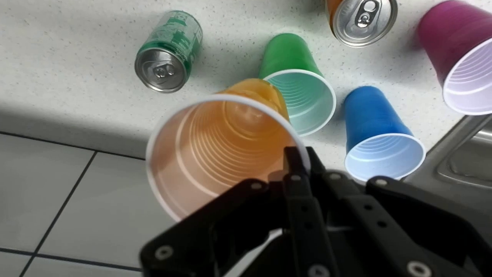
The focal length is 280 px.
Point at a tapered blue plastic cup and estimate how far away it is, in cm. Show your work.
Position in the image: (385, 149)
Endpoints: (344, 105), (401, 178)
Size in the image = √((401 - 344)² + (178 - 105)²) = 93 px
Actual size ≈ 12.8 cm
Depth = focal length · actual size / size in the image = 280 · 12.8 / 93 = 38.5 cm
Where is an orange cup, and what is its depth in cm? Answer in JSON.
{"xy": [219, 141], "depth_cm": 22.0}
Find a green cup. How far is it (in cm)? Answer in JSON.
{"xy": [289, 70], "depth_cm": 27.0}
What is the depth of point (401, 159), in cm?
36.7
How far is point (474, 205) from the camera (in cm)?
57.9
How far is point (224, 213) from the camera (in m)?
0.103
